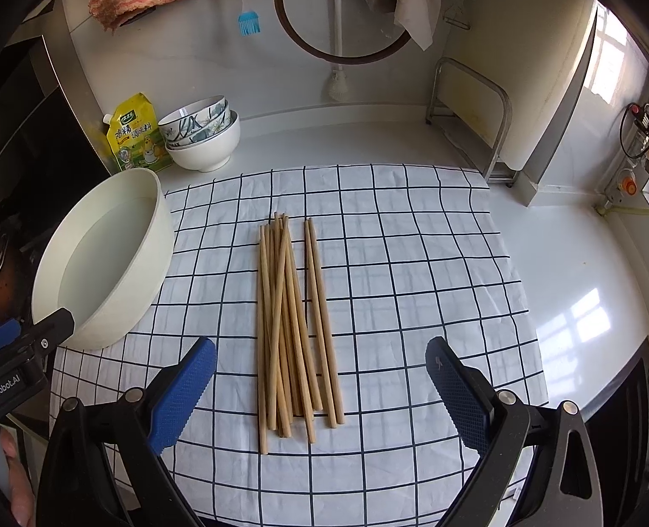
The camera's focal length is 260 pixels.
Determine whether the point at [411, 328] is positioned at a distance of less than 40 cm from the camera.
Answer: Yes.
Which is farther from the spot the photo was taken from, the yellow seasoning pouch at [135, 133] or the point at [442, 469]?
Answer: The yellow seasoning pouch at [135, 133].
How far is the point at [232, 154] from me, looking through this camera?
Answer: About 43.7 cm.
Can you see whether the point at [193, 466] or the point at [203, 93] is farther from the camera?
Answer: The point at [203, 93].
